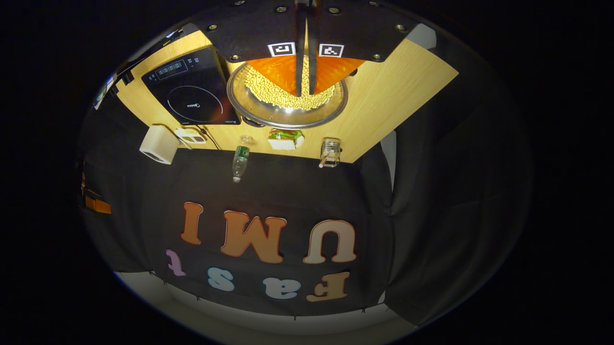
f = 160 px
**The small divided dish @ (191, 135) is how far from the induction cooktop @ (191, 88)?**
About 38.1 centimetres.

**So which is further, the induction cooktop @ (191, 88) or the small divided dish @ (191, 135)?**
The small divided dish.

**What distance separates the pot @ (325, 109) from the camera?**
About 35.9 centimetres.

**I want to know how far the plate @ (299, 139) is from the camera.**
About 62.2 centimetres.

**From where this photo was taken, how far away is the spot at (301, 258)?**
About 71.3 centimetres.

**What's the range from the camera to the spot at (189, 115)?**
About 39.1 centimetres.

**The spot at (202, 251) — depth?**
About 60.7 centimetres.

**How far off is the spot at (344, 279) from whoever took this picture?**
About 69.1 centimetres.

